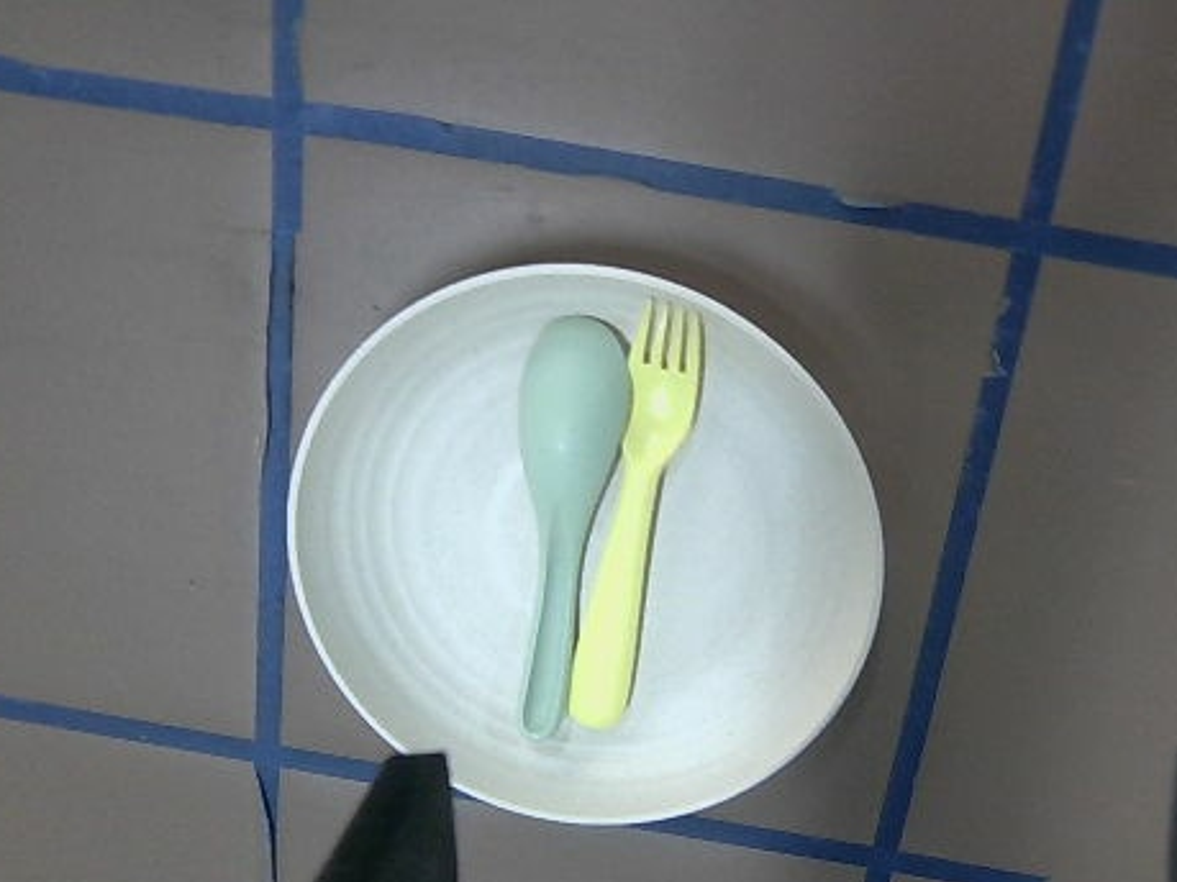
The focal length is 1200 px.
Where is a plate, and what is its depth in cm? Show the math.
Position in the image: (409, 514)
Endpoints: (291, 543), (880, 543)
Size in pixels = 880 - 291 = 589 px
Physical size: about 19.7 cm
Depth = focal length * physical size / size in pixels = 1200 * 19.7 / 589 = 40.1 cm
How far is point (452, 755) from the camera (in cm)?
43.2
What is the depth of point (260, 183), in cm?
39.2
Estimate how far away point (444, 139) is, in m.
0.385
